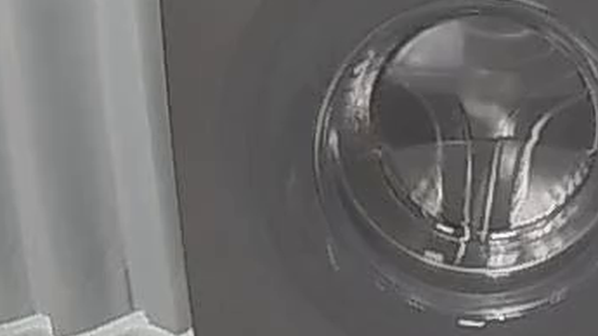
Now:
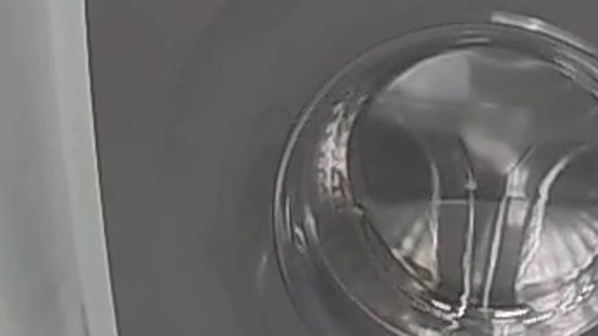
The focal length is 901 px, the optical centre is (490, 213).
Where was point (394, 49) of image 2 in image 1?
[404, 19]
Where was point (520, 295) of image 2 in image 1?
[512, 223]
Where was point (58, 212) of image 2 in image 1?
[101, 184]
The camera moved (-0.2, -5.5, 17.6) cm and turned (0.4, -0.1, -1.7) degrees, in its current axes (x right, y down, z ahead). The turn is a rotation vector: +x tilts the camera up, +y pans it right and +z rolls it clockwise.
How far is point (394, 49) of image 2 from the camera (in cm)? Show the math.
In image 1: (404, 19)
Lens distortion: small
Corrected for the turn = (404, 19) rotated by (-0.4, 0.1, 1.7) degrees = (411, 23)
Parallax in y = 23 - 49 = -26 px
Pixels from centre = 23 - 213 = -190 px
Depth = (focal length * move down - pixels from centre * move ahead) / parallax = (901 * (-5.5) - (-190) * 17.6) / (-26) = (-4955.5 - (-3344)) / (-26) = -1611.5 / (-26) = 62.0 cm
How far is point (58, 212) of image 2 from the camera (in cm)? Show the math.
In image 1: (101, 184)
Lens distortion: too large to triangulate
Depth by eye ~ 126.0 cm
